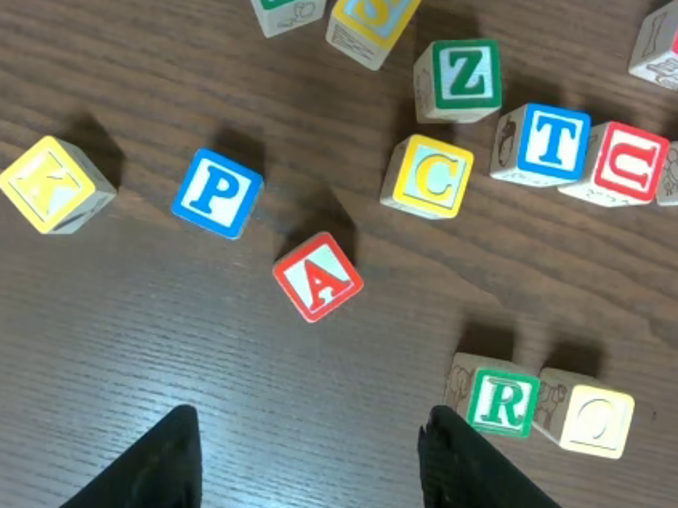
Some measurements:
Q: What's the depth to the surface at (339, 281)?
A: approx. 22.3 centimeters
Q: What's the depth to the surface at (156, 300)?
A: approx. 24.4 centimeters
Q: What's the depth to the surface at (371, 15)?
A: approx. 22.1 centimeters
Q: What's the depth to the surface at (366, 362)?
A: approx. 25.7 centimeters
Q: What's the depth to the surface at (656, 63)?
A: approx. 25.1 centimeters
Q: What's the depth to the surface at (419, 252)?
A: approx. 25.8 centimeters
